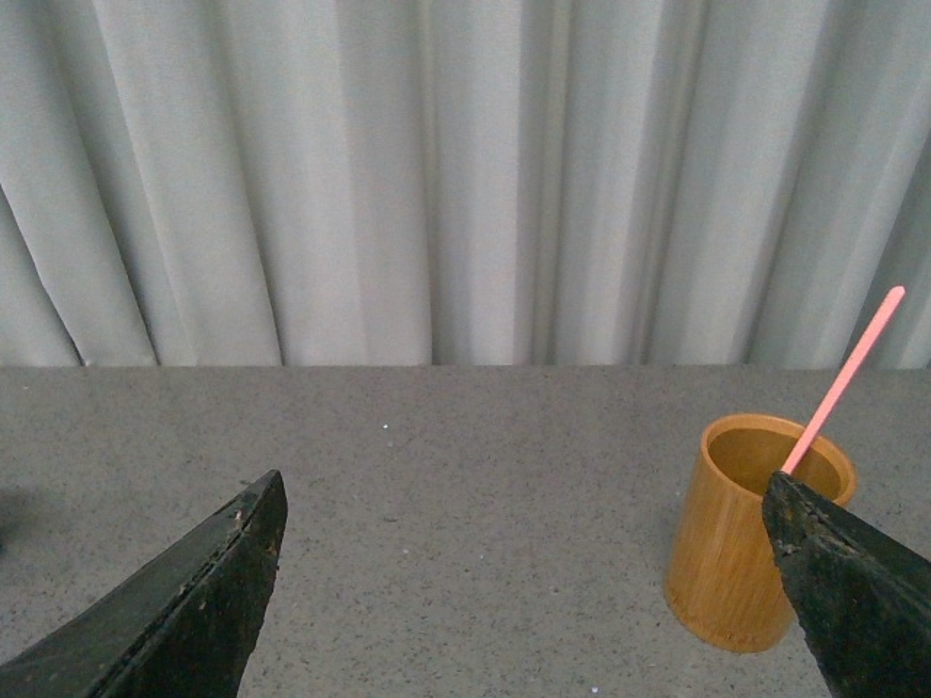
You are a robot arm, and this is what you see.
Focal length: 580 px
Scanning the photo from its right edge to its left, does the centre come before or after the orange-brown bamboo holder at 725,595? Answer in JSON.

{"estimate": "after"}

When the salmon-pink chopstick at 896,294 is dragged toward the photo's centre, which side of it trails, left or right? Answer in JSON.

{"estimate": "right"}

